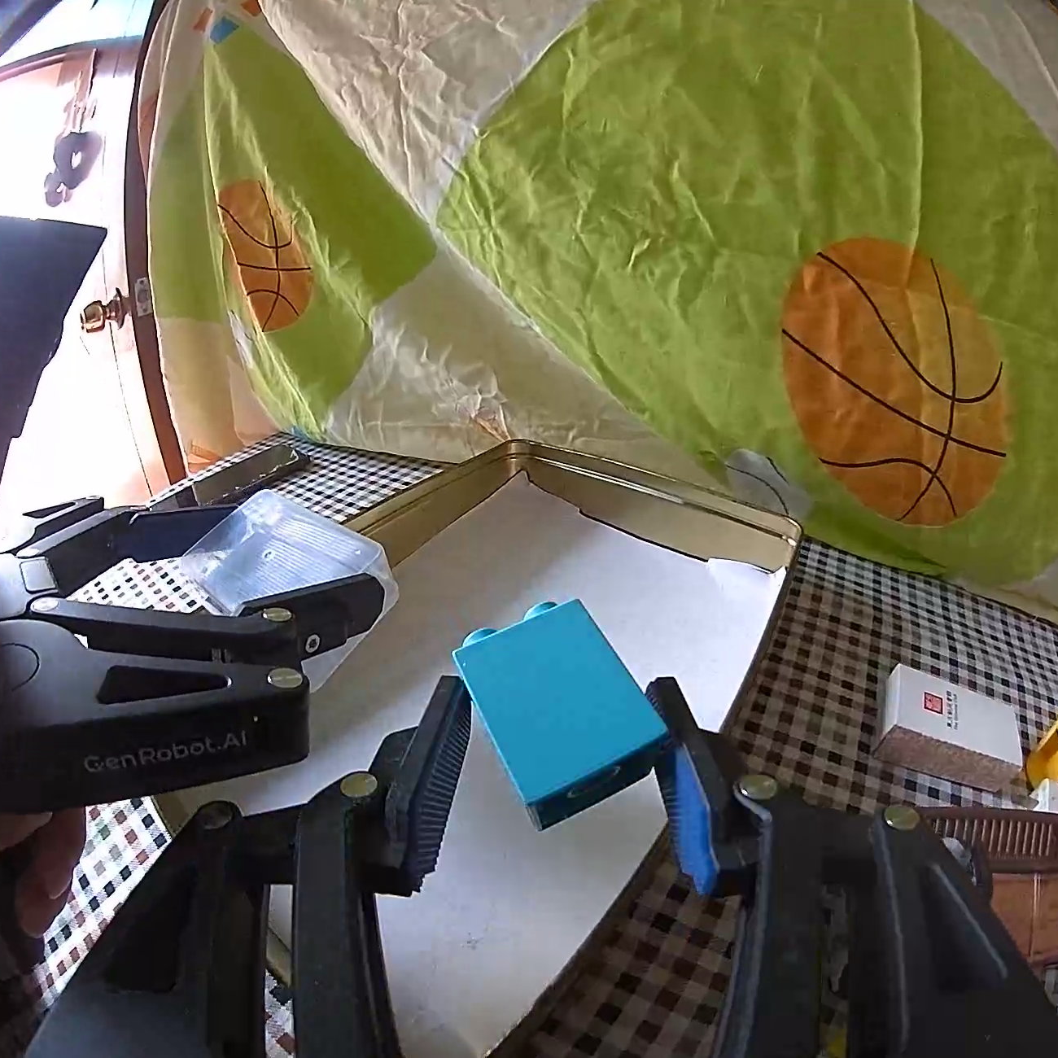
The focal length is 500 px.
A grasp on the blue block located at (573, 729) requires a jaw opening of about 0.031 m.
